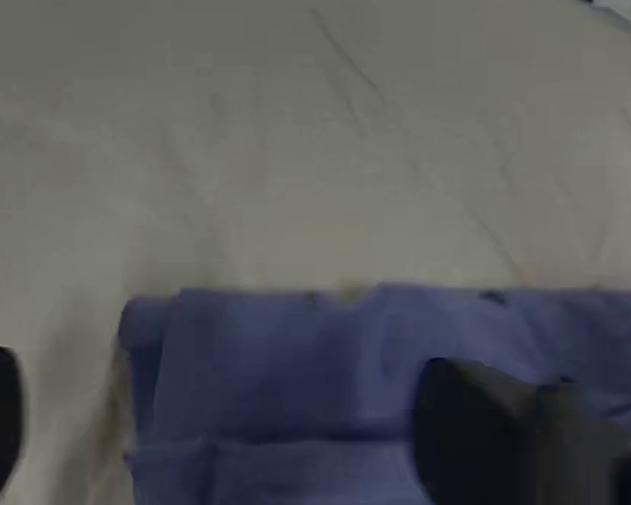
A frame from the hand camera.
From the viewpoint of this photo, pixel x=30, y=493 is 5.9 inches away.
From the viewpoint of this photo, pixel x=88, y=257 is 8.7 inches away.
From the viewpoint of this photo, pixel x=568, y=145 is 16.4 inches away.
